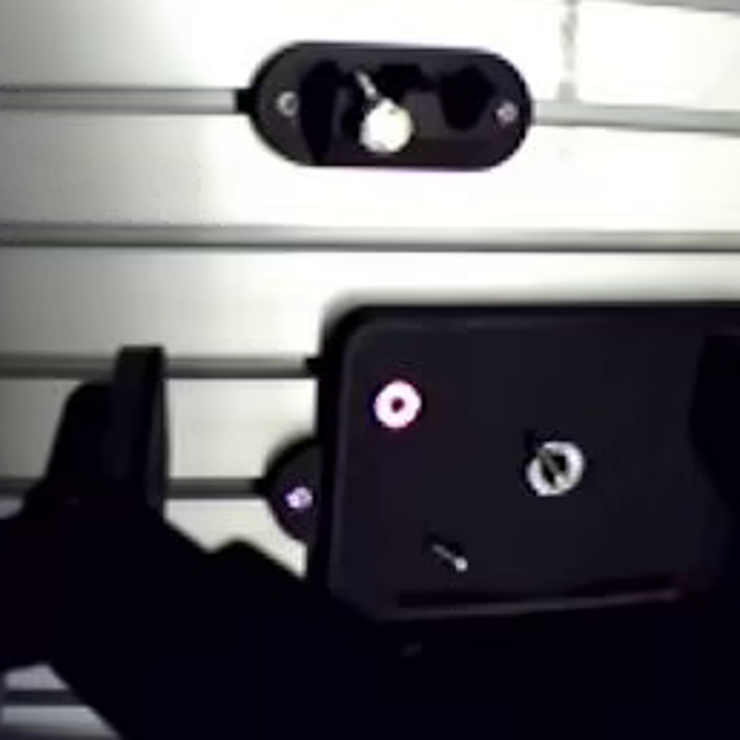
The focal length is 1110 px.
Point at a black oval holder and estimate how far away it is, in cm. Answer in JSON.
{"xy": [311, 104], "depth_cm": 39.2}
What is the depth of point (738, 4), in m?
0.417
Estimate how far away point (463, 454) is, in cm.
43.3
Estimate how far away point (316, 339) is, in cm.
42.0
